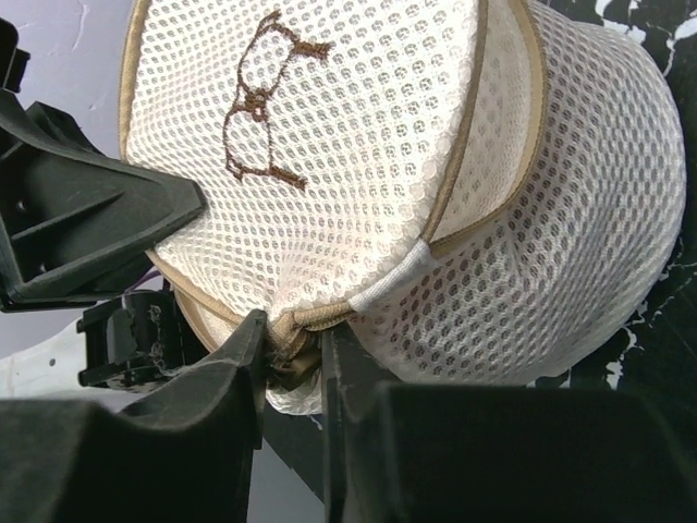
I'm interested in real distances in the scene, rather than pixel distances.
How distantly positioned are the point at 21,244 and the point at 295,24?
14.0 cm

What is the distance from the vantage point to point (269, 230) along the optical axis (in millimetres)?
154

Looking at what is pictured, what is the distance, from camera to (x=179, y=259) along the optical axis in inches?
7.02

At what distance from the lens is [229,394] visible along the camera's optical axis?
79 millimetres

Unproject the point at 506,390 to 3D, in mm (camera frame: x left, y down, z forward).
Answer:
(-12, 9, 35)

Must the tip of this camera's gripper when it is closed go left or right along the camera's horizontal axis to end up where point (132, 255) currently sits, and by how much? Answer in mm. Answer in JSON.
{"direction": "left", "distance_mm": 72}

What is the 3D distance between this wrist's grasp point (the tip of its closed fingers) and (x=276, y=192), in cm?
4.2

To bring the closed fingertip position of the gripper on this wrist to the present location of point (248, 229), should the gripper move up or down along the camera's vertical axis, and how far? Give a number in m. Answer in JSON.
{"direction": "up", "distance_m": 0.030}

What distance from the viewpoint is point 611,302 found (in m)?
0.169

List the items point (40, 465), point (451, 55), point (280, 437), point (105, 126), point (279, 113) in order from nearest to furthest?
1. point (40, 465)
2. point (451, 55)
3. point (279, 113)
4. point (280, 437)
5. point (105, 126)

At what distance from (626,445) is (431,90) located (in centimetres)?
9.5

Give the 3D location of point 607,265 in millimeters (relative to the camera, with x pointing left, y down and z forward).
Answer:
(-84, 1, 158)

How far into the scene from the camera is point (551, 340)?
0.155 metres

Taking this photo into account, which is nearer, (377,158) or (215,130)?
(377,158)

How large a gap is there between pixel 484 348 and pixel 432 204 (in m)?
0.055

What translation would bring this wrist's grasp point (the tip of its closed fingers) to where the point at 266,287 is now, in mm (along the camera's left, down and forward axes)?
(10, -11, 4)

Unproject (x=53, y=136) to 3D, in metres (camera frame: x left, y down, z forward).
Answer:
(0.138, -0.059, 0.213)

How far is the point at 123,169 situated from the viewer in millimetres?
184

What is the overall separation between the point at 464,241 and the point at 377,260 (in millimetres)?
23

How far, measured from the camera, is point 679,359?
0.178 m

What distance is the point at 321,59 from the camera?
13.0 cm

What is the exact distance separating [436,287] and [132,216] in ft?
0.402

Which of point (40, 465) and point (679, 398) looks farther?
point (679, 398)

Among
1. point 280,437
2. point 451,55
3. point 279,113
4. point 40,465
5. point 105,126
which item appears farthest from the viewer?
point 105,126

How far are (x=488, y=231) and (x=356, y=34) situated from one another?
63 millimetres

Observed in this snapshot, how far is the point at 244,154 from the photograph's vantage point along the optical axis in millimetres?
155

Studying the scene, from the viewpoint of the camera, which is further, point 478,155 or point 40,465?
point 478,155
